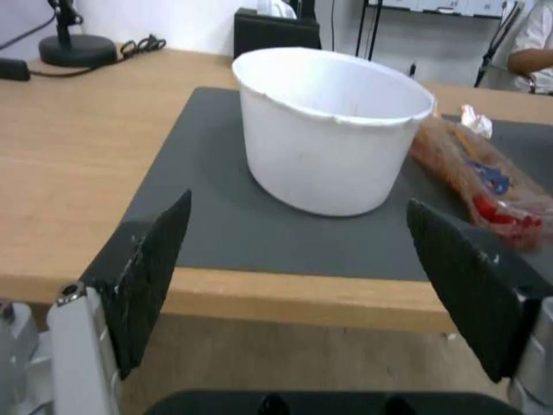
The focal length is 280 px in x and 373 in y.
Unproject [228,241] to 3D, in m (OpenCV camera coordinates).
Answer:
(-0.044, 0.024, 0.264)

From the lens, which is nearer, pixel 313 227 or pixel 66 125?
pixel 313 227

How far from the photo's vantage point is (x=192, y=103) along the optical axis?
1.635ft

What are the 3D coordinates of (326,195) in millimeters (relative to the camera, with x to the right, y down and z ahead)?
(52, -9, 287)

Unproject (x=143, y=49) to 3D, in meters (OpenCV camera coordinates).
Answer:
(-0.334, -0.299, 0.703)

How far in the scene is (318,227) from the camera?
0.289 m

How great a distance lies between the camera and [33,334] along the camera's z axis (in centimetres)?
7.5

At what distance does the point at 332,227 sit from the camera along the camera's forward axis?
29.1 centimetres

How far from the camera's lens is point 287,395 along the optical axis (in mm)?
51

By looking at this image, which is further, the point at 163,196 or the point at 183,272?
the point at 163,196

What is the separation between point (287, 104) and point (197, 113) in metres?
0.265

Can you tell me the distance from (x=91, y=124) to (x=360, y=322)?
422mm

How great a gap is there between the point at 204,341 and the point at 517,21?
2.292 meters

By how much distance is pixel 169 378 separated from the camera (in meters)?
1.014

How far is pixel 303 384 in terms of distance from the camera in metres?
1.031

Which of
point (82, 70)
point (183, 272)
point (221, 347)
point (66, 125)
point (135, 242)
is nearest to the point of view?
point (135, 242)

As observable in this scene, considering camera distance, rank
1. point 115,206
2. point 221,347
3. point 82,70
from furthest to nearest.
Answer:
point 221,347, point 82,70, point 115,206

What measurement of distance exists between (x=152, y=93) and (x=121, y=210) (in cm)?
29.5

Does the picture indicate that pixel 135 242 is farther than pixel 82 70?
No

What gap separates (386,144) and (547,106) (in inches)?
31.10

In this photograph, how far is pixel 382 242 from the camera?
28.3 centimetres

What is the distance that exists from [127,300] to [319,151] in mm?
209

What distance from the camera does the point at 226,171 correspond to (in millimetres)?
349
